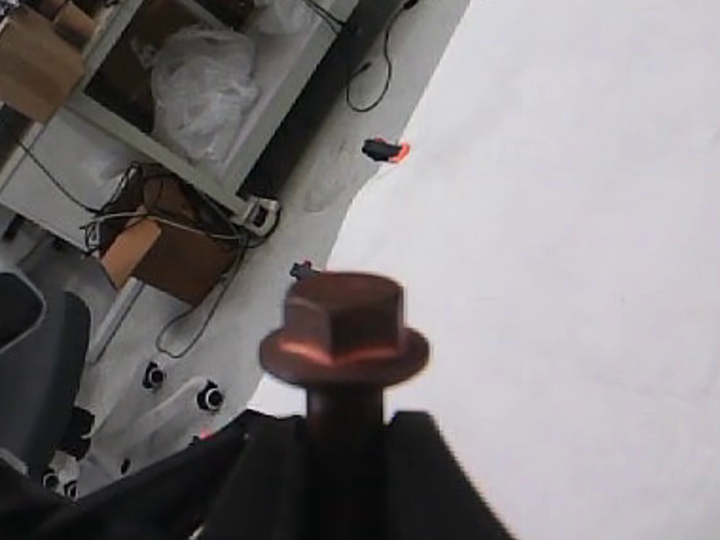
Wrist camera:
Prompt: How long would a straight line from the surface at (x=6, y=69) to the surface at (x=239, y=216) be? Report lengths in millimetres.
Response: 742 mm.

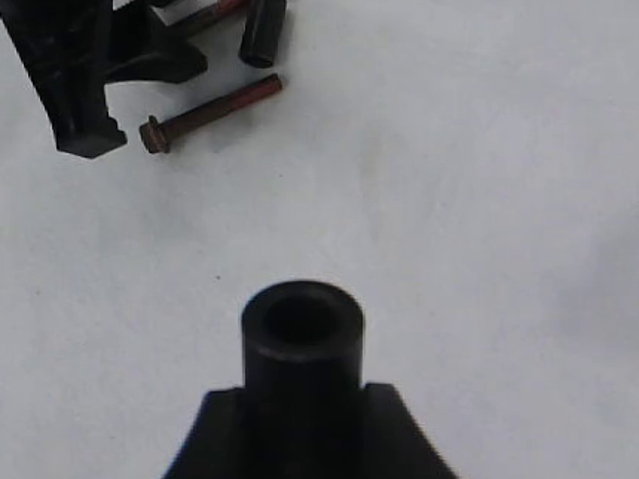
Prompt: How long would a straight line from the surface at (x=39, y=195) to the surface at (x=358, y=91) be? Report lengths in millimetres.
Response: 173 mm.

